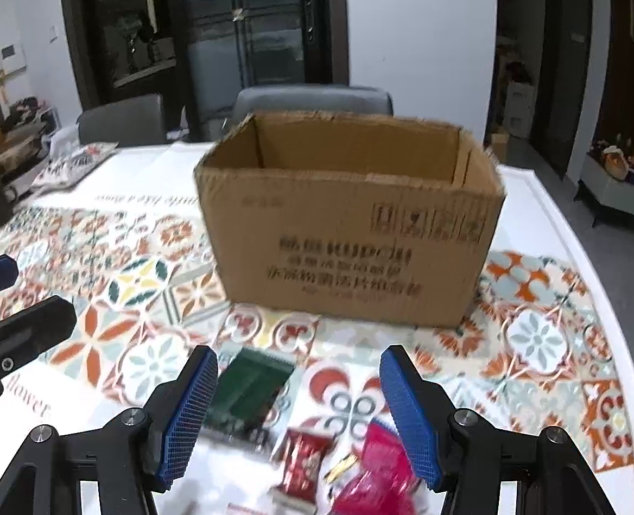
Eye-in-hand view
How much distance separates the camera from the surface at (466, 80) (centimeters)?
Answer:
112.7cm
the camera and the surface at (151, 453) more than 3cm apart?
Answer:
yes
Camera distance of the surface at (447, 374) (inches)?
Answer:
10.5in
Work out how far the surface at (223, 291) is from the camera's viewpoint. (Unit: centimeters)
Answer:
32.6cm
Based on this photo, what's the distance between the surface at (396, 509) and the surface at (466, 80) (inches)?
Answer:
55.8in
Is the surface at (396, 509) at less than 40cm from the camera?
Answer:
yes
